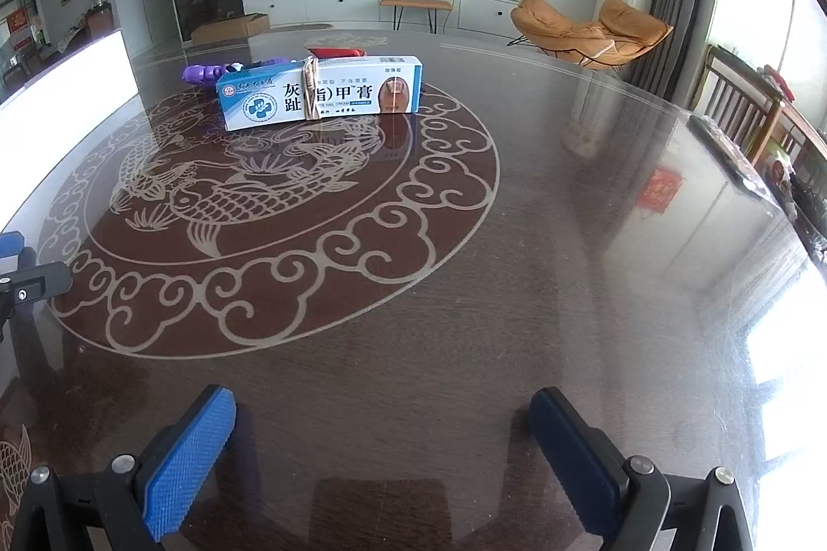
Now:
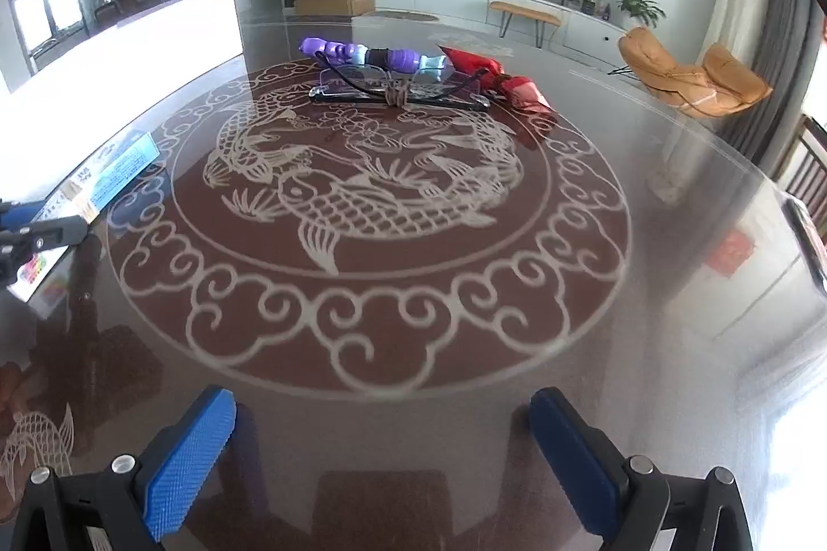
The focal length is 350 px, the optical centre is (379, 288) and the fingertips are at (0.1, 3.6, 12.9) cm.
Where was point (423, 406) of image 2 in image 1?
[299, 346]
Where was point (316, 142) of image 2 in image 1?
[200, 156]
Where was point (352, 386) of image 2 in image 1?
[238, 343]
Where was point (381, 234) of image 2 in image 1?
[254, 217]
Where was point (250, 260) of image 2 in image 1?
[150, 264]
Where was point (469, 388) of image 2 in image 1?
[339, 323]
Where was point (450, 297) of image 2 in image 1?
[316, 253]
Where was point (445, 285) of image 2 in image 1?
[311, 244]
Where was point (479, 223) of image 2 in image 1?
[341, 188]
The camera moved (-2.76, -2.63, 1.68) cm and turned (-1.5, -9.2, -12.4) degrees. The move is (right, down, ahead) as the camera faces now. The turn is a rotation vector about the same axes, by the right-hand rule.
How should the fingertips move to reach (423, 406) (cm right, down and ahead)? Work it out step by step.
Same point in image 1: (299, 346)
Lens distortion: small
Corrected for the turn = (299, 346) rotated by (1.5, 9.2, 12.4) degrees = (347, 323)
Disparity in y = 323 - 406 = -83 px
Pixels from centre = 323 - 288 = 35 px
Depth = (focal length * move down - pixels from centre * move ahead) / disparity = (350 * (-2.63) - 35 * 1.68) / (-83) = (-920.5 - 58.8) / (-83) = -979.3 / (-83) = 11.8 cm
Right of the camera ≈ 1.5 cm
Down from the camera ≈ 4.2 cm
Offset = (right, down, depth) - fingertips = (1.5, 4.2, 11.8) - (0.1, 3.6, 12.9) = (1.4, 0.6, -1.1) cm
Between the fingers? yes
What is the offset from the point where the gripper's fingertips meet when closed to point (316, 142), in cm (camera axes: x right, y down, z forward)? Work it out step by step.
Same point in image 1: (200, 156)
Lens distortion: too large to triangulate
Estimated depth ≈ 20.5 cm
Right of the camera ≈ -4.0 cm
Down from the camera ≈ -9.2 cm
Offset = (right, down, depth) - fingertips = (-4.0, -9.2, 20.5) - (0.1, 3.6, 12.9) = (-4.1, -12.8, 7.6) cm
Between the fingers? no
